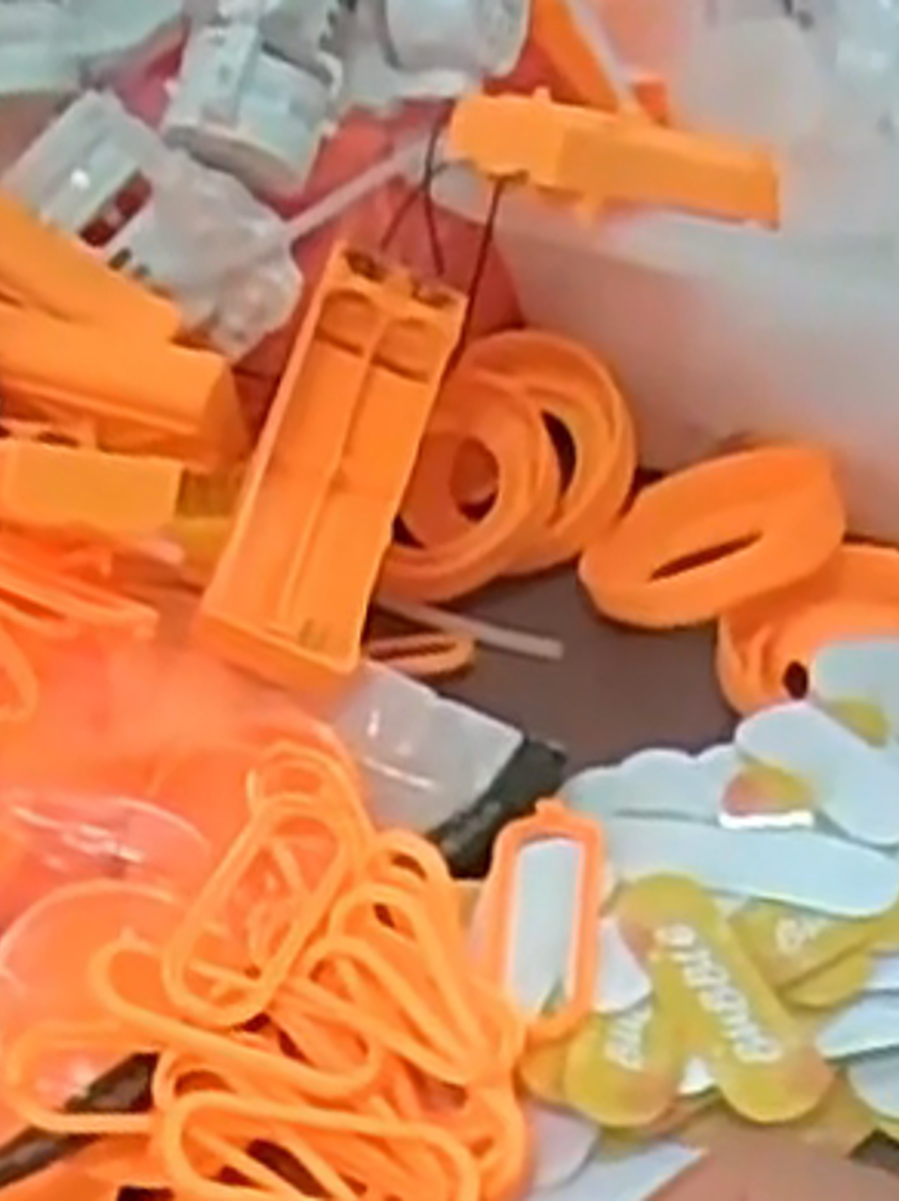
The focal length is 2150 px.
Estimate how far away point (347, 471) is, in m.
0.450
